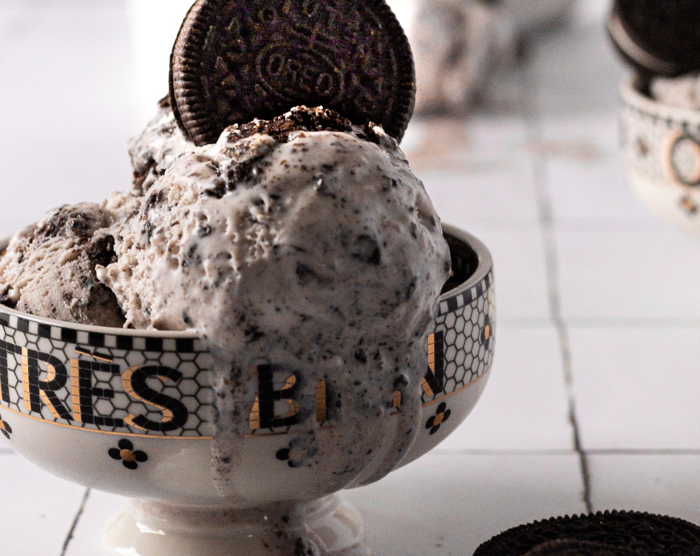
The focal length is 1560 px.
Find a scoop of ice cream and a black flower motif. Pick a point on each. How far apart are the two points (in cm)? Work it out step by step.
Scoop of ice cream: at (294, 267), depth ≈ 27.9 cm
Black flower motif: at (297, 453), depth ≈ 29.0 cm
Difference in the image plane ≈ 3.5 cm
Depth difference = 29.0 - 27.9 = 1.1 cm
Straight-line distance = √(difference in the image plane² + depth difference²) = √(3.5² + 1.1²) = 3.7 cm
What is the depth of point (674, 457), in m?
0.381
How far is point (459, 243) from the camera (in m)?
0.343
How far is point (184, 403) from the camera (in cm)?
28.6
